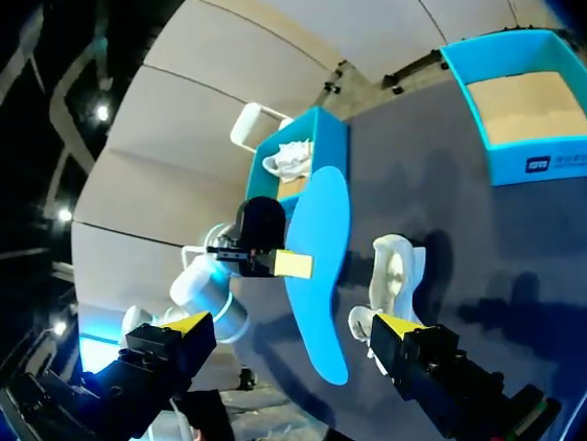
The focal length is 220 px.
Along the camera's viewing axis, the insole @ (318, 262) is 0.203 metres out.
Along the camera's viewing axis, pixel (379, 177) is 0.547 metres out.
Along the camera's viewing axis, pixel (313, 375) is 0.528 metres out.
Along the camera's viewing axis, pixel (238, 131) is 1.862 metres out.
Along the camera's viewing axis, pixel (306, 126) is 0.701 metres out.
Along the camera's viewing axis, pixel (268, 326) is 0.756 metres out.
